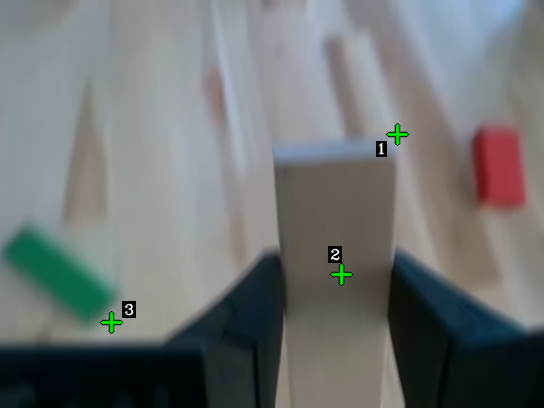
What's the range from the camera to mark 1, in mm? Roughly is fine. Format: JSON {"answer_mm": 292}
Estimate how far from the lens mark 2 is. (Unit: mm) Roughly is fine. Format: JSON {"answer_mm": 96}
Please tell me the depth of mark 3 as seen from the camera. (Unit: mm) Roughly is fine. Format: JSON {"answer_mm": 244}
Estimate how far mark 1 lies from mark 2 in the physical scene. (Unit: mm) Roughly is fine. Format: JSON {"answer_mm": 226}
